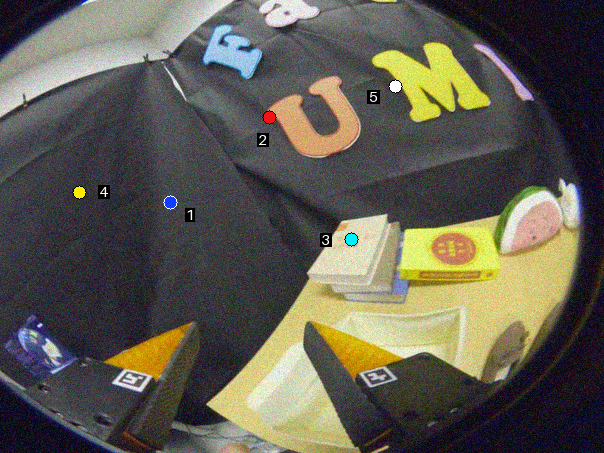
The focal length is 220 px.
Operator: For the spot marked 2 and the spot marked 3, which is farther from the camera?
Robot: the spot marked 2
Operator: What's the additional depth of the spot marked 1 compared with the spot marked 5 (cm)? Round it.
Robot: ~19cm
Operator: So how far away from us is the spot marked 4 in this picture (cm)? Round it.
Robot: ~48cm
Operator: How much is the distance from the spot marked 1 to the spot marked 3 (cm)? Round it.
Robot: ~69cm
